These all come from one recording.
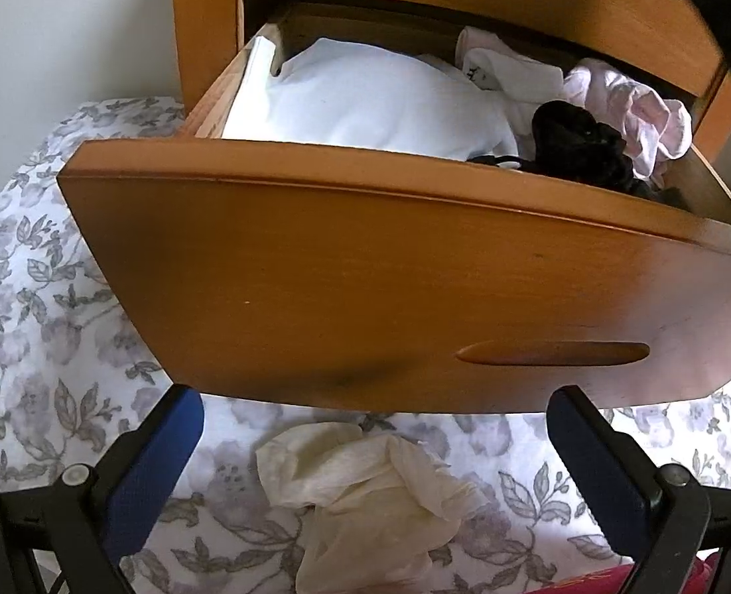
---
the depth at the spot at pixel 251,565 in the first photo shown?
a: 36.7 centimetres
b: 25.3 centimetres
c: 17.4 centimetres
b
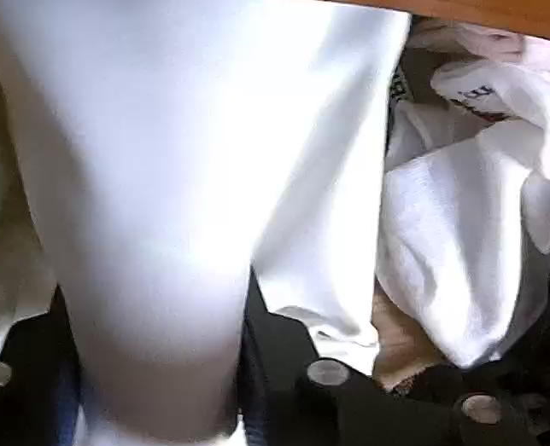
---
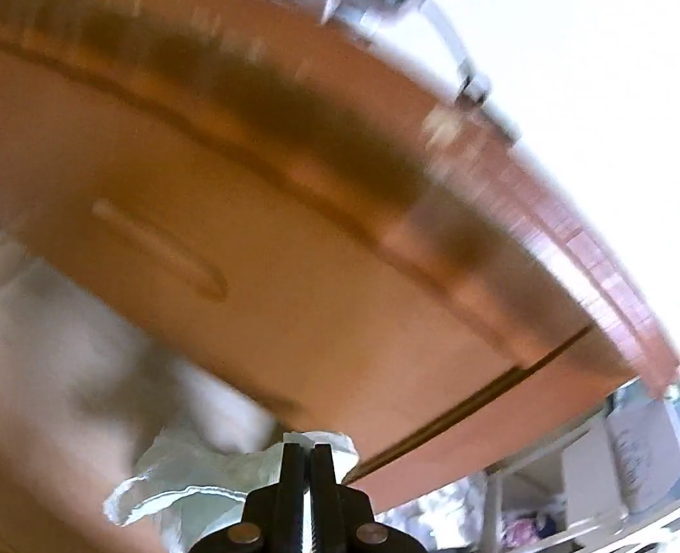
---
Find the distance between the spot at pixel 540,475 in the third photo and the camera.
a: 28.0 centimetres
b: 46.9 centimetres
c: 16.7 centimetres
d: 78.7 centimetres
d
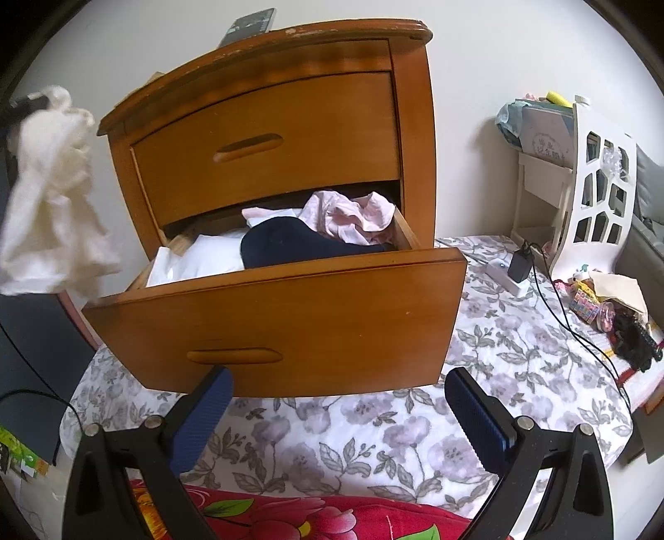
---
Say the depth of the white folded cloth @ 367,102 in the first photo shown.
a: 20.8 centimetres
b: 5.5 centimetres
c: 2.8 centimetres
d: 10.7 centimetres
a
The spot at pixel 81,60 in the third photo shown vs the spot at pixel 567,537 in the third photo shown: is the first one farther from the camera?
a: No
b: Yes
a
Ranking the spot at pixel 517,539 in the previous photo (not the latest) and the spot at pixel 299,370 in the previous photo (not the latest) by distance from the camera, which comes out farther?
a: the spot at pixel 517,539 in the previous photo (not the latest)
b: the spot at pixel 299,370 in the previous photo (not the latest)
a
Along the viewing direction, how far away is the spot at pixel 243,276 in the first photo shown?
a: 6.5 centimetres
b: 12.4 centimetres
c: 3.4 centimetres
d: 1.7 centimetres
b
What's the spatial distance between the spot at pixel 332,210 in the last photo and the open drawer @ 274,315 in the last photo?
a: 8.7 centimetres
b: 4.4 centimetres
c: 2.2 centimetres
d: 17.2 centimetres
d
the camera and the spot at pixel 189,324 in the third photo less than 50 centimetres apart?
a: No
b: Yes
b
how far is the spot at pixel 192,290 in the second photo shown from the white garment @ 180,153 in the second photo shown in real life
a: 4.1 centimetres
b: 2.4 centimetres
b
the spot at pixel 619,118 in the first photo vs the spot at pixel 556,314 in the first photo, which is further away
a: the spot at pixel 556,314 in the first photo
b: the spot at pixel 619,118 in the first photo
b
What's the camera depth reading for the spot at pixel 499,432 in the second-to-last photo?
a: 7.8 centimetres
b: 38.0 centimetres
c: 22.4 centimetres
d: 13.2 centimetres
c
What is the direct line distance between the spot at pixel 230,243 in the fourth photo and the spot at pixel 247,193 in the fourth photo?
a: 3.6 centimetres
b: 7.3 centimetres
b
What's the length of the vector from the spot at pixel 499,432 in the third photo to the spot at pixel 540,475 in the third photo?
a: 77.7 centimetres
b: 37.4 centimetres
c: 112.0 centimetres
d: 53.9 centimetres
a
